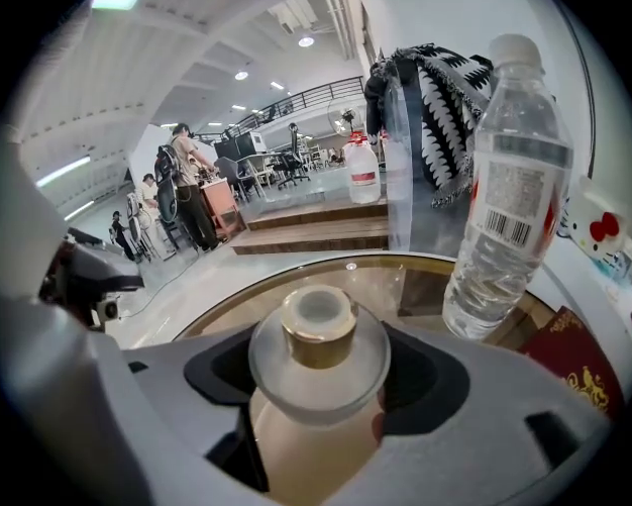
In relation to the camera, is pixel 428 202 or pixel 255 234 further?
pixel 255 234

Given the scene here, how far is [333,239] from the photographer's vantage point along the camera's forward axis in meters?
1.102

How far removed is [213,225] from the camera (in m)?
1.855

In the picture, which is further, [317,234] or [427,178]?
[317,234]

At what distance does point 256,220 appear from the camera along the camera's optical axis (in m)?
1.696

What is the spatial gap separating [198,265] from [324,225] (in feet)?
5.219

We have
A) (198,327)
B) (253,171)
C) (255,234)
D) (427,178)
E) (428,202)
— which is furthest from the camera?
(253,171)

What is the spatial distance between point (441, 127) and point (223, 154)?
3.389 meters

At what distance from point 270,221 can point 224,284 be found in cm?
79.4

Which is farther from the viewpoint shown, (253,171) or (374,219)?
(253,171)

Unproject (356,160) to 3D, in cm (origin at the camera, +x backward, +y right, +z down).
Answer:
(-110.9, 33.3, -76.6)

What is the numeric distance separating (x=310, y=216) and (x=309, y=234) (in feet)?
0.869

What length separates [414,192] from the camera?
310mm

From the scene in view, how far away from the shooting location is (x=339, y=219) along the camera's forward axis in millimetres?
1348

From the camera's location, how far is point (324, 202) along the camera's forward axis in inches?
61.58

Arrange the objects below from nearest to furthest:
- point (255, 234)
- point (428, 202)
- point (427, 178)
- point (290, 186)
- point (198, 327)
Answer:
1. point (198, 327)
2. point (427, 178)
3. point (428, 202)
4. point (255, 234)
5. point (290, 186)

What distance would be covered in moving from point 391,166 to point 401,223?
0.262m

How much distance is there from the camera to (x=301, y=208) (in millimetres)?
1609

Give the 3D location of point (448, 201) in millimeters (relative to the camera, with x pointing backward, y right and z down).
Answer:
(-279, 315, -122)

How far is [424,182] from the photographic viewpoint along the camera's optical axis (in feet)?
0.927

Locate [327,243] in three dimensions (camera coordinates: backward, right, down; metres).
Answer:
(-1.133, 0.087, -0.068)

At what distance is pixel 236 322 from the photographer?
0.239m

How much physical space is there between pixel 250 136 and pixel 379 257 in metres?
3.266
